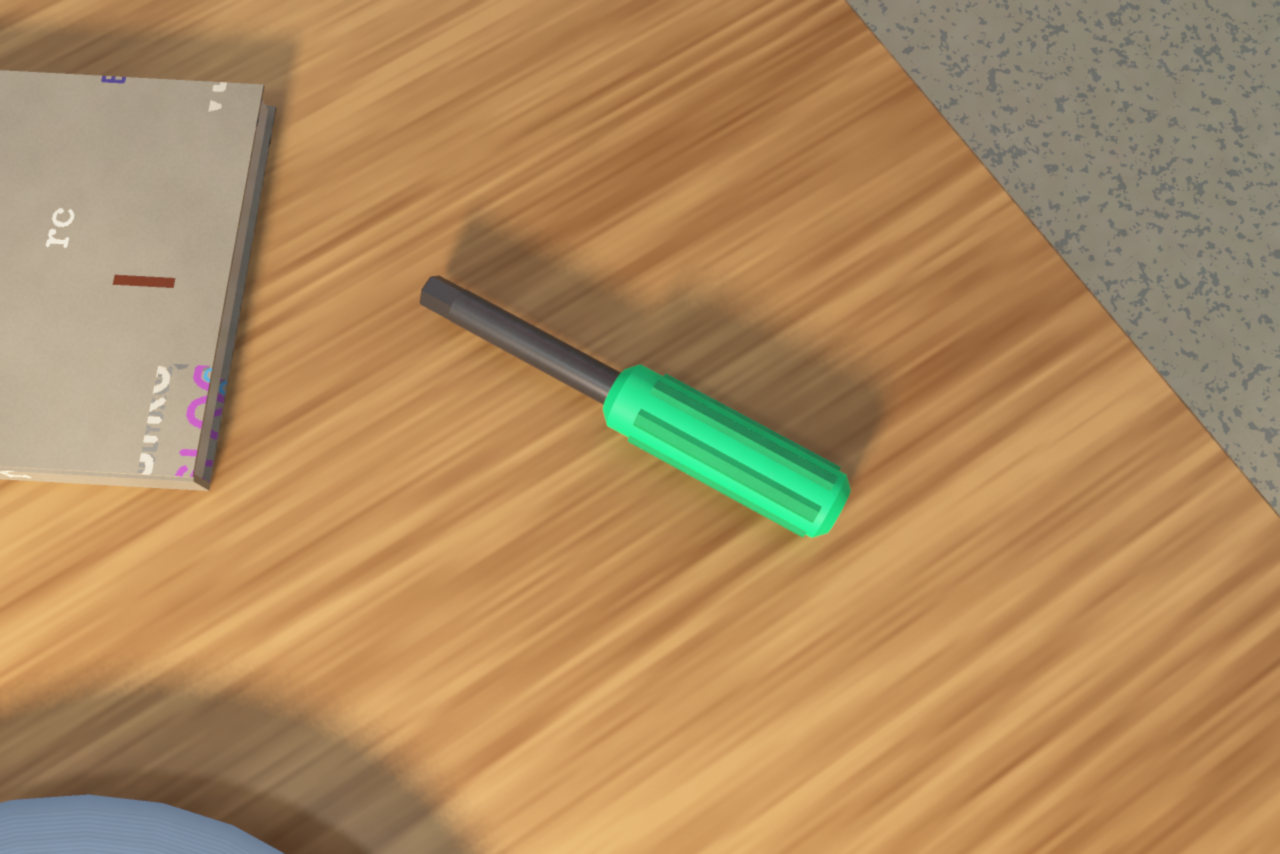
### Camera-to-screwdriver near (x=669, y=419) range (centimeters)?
about 27.0 cm

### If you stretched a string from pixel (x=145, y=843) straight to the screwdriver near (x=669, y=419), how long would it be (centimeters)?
about 16.0 cm

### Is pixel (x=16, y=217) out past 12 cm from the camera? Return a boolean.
true

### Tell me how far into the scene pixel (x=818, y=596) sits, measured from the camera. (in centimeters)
about 27.7 cm

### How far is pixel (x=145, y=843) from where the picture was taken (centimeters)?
about 24.2 cm

